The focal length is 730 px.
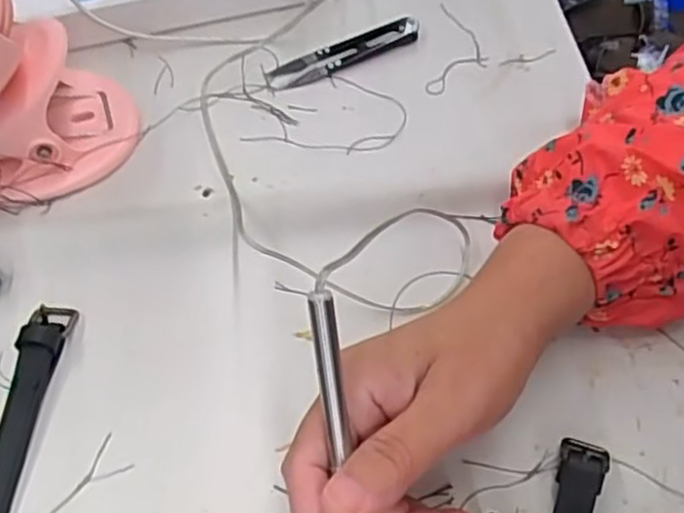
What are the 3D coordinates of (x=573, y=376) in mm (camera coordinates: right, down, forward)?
(113, 58, 351)

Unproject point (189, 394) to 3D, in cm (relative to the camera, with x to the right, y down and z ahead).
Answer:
(-7.3, 6.6, 35.2)

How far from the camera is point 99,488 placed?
32.8cm

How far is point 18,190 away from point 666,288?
1.083 ft

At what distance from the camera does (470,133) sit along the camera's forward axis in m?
0.43

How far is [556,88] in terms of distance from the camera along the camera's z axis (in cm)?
45.5

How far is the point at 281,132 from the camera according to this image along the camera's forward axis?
433mm

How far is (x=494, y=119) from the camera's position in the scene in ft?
1.45

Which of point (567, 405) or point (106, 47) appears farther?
point (106, 47)

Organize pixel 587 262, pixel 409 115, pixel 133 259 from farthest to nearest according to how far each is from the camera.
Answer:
pixel 409 115 > pixel 133 259 > pixel 587 262

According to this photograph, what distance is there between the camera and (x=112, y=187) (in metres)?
0.40

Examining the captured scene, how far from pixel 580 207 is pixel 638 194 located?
26mm

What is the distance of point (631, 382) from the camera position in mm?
351

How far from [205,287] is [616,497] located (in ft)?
0.72

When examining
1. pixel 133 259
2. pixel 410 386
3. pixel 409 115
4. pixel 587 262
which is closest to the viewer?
pixel 410 386

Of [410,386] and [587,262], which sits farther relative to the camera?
[587,262]

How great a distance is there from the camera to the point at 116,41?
0.47 m

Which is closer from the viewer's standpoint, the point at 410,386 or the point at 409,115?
the point at 410,386

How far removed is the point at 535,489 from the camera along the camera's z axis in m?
0.33

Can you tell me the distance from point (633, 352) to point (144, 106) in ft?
1.01

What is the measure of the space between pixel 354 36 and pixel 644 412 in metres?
0.28

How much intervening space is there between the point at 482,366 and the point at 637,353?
0.420 feet

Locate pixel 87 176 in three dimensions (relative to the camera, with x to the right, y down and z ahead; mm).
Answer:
(-139, -43, 403)
